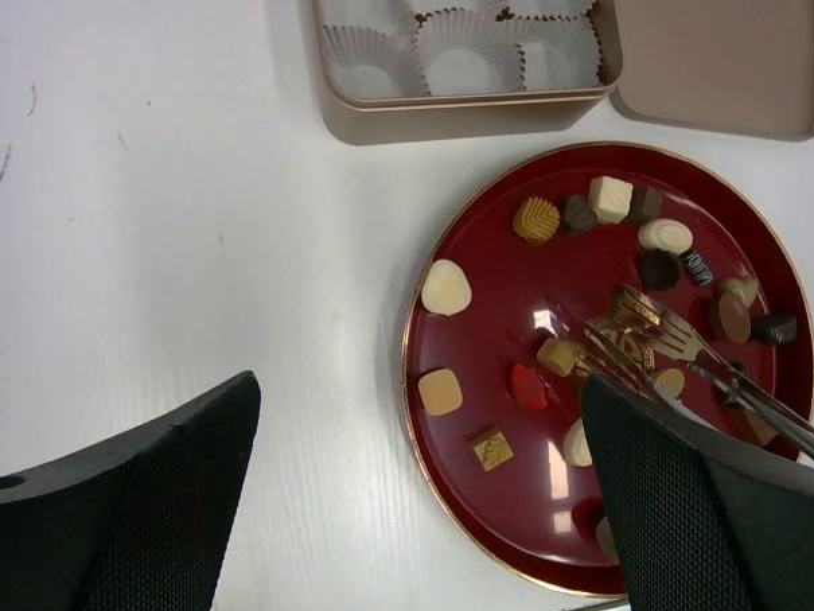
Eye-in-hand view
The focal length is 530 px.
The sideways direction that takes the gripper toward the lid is right.
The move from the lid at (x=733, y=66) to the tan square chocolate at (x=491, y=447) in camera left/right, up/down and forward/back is 193 mm to the left, 276 mm down and 63 mm back.
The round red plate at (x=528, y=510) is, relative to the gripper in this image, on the right.
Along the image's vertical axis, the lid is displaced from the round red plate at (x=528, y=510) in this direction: up.
